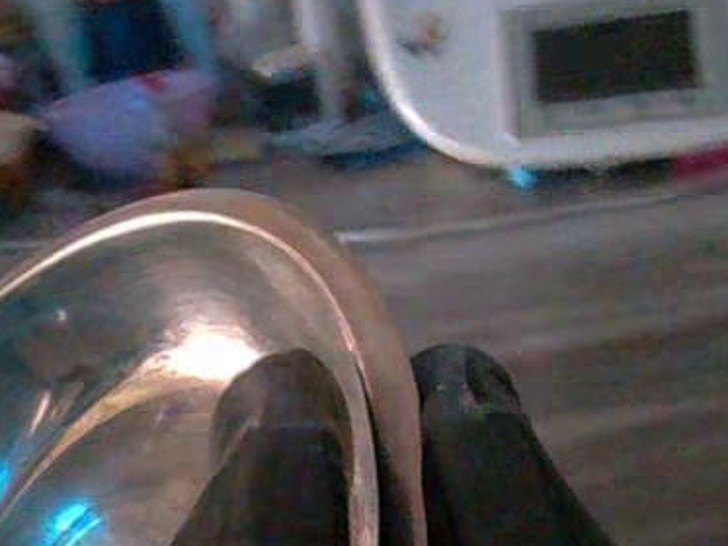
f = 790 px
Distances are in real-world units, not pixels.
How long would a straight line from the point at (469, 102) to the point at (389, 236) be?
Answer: 0.094 meters
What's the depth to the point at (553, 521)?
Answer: 0.065 meters
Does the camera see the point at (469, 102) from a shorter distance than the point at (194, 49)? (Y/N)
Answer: Y
